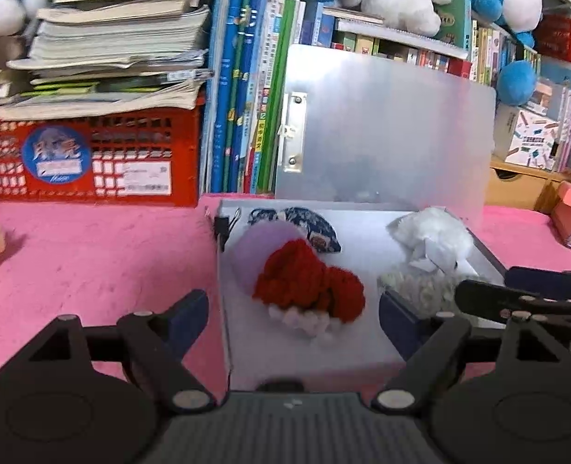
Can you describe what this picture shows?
A black gripper is in front of an open pale box holding several soft-looking items on a pink surface, with books, a red crate and a stack of papers behind it.
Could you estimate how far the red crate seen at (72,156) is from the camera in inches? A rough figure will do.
14 inches or so.
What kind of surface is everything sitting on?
A pink tabletop
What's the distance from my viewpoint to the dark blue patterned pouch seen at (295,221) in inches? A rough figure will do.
The camera is 14 inches from the dark blue patterned pouch seen at (295,221).
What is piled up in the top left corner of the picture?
A stack of papers or magazines
